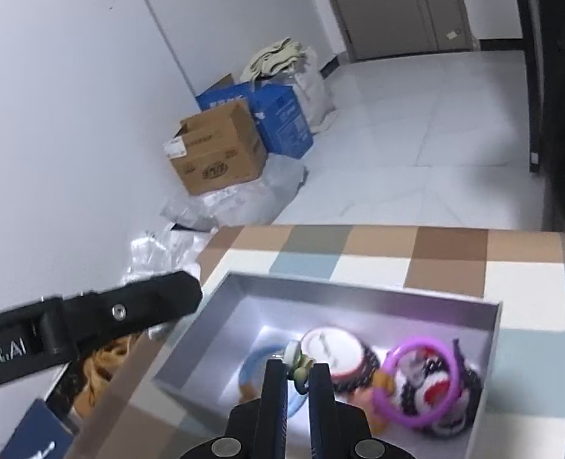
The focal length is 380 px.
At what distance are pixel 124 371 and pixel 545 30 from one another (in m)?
0.620

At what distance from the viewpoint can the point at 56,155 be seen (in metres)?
0.915

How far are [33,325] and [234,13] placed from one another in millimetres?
1793

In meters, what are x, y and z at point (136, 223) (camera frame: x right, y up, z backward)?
(-0.471, 0.027, -1.157)

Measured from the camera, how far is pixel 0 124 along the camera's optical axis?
763 mm

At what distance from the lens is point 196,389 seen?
235 mm

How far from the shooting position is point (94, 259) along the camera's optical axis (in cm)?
102.6

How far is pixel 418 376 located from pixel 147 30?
1359 mm

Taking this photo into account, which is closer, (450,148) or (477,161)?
(477,161)

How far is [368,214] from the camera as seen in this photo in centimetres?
106.1

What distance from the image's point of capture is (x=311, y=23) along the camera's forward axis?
2.140 m

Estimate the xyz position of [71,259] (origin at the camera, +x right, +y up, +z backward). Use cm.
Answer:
(-60.6, -7.0, -96.0)

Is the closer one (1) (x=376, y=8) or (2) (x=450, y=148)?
(2) (x=450, y=148)

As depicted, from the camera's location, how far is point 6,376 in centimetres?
7.2

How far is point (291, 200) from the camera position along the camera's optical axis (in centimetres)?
125.3

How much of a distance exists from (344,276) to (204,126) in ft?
3.161

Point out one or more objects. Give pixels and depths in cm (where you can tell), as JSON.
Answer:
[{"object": "purple ring", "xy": [417, 386]}, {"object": "blue ring", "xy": [251, 369]}, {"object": "round red-and-white badge", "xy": [341, 349], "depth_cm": 22.9}, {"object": "small pale green trinket", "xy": [296, 361]}, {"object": "box", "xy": [350, 300], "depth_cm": 22.1}]

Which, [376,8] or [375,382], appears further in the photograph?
[376,8]
